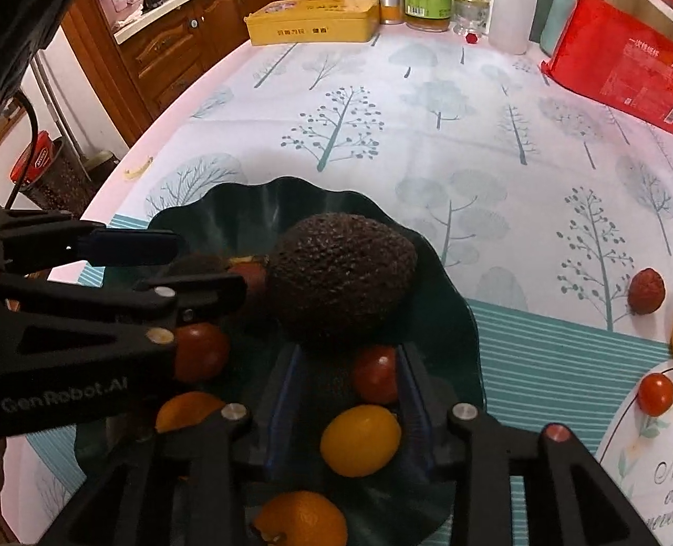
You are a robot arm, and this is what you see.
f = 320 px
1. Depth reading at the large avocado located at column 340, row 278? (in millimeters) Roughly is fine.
129
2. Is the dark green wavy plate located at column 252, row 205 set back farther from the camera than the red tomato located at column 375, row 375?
Yes
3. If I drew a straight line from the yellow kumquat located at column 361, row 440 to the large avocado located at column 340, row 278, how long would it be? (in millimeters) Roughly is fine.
67
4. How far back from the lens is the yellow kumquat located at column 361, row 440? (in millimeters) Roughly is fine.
118
